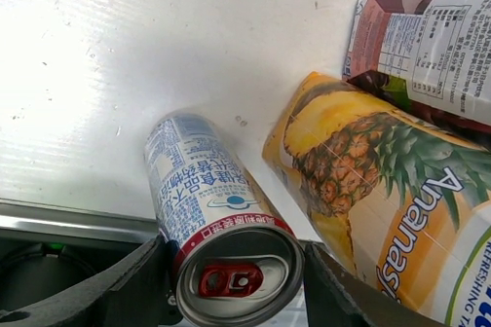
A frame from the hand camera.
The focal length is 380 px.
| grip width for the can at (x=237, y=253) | 4.5cm |
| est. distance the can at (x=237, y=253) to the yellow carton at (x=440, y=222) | 6.8cm |
